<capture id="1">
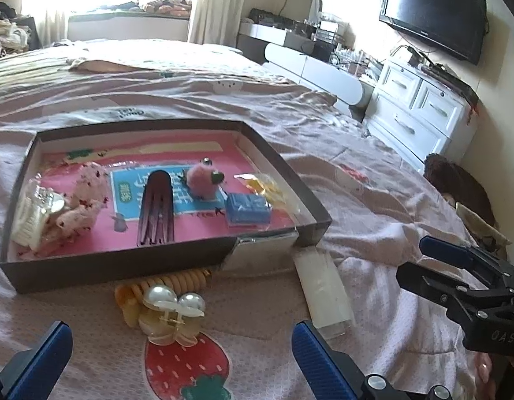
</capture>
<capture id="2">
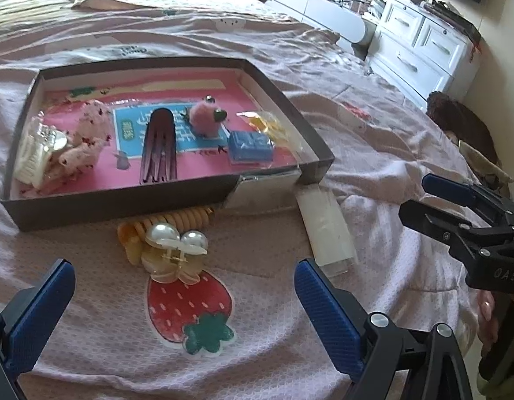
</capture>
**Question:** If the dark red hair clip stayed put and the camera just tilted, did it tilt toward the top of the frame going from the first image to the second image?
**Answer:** no

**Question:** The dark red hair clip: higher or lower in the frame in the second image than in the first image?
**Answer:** higher

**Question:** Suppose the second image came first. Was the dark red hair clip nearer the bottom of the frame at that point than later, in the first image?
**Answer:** no

